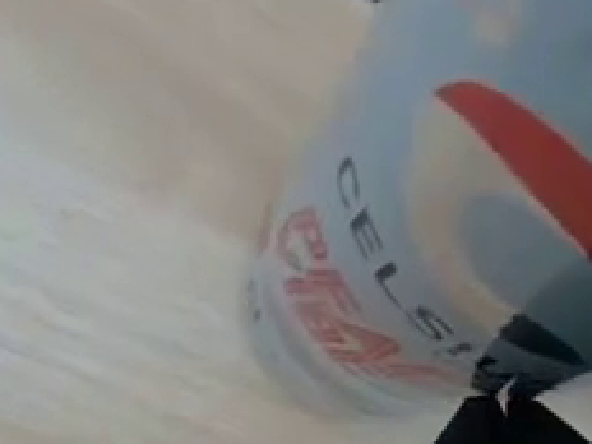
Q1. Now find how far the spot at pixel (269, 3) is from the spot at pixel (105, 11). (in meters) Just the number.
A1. 0.037

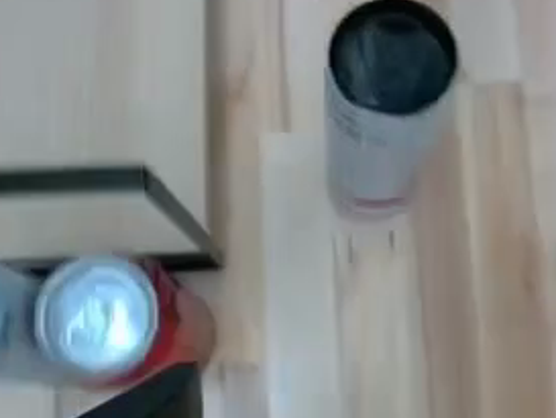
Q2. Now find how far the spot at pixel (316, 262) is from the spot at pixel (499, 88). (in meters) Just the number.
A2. 0.167

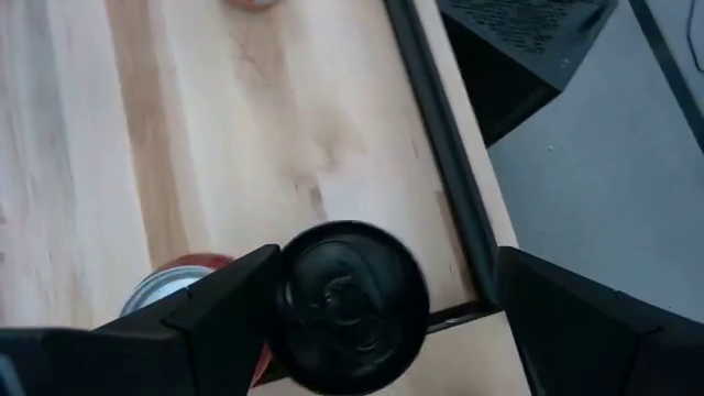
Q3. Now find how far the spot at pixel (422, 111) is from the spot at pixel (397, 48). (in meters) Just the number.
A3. 0.061

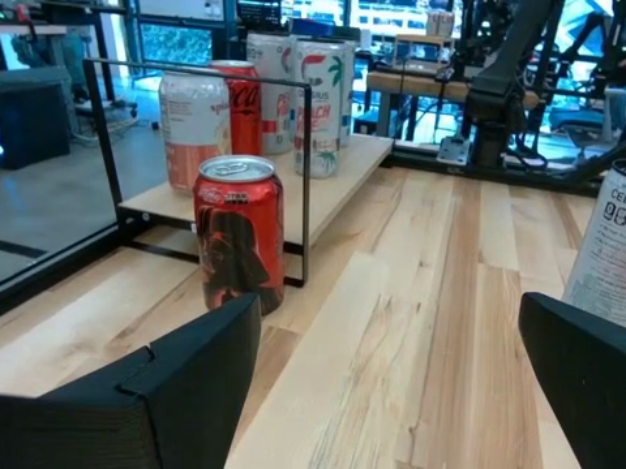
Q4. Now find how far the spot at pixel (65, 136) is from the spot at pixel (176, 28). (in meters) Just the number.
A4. 1.236

